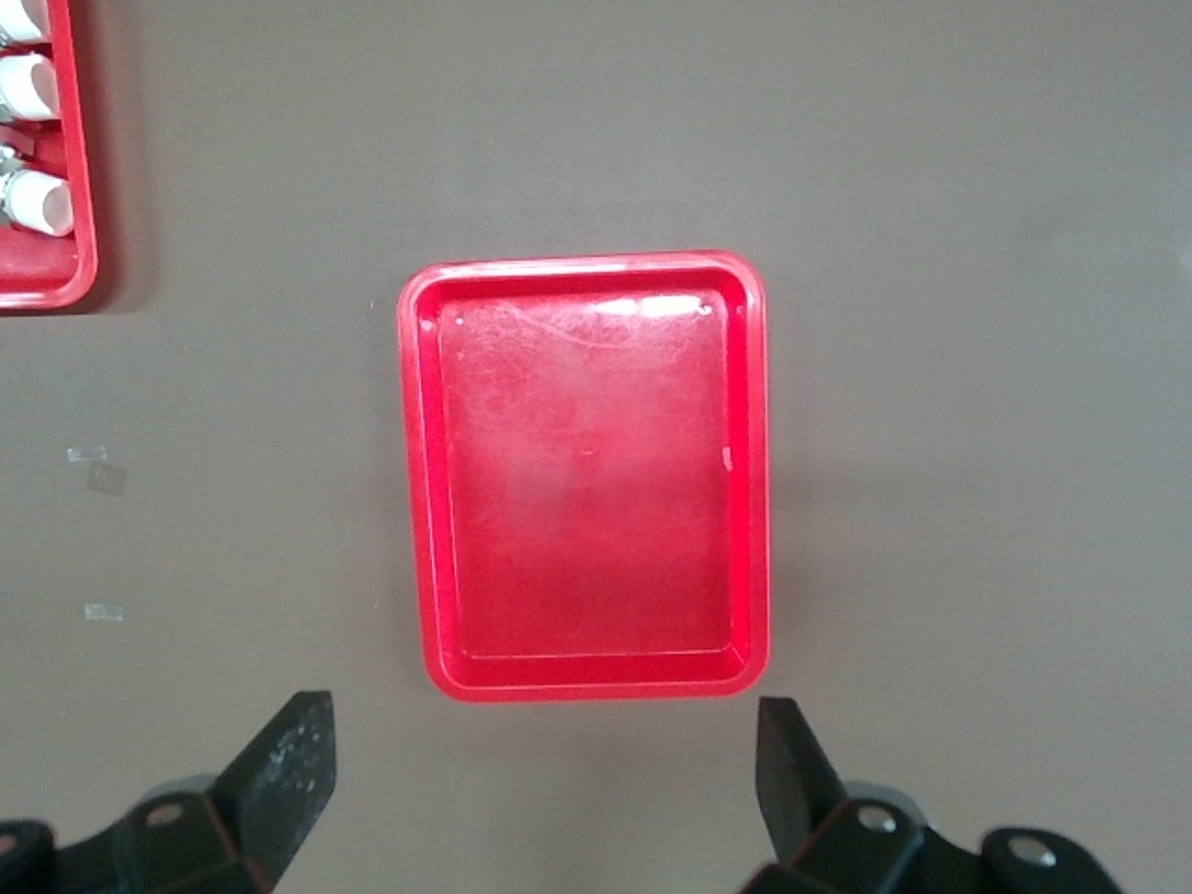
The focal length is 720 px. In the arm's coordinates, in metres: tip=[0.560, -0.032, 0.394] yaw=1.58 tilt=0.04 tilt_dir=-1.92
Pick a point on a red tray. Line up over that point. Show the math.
Red tray: at (587, 485)
Spot straight below the gripper: (602, 474)
Error right in the image ≈ -0.012 m
Error up in the image ≈ -0.009 m
Image right, in the arm's axes = (cos(yaw), sin(yaw)) = (cos(1.58), sin(1.58)) = (-0.009, 1.000)
Image up, in the arm's axes = (-sin(yaw), cos(yaw)) = (-1.000, -0.009)
Move = error right × image right + error up × image up = -0.012 × (-0.009, 1.000) + (-0.009) × (-1.000, -0.009) = (0.009, -0.012) m
Goal = tip + move = (0.560, -0.032) + (0.009, -0.012) = (0.569, -0.044) m
Distance to move = √(0.009² + (-0.012)²) = 0.015 m
Lined up to begin with (within 0.02 m)? 0.015 < 0.02, so yes
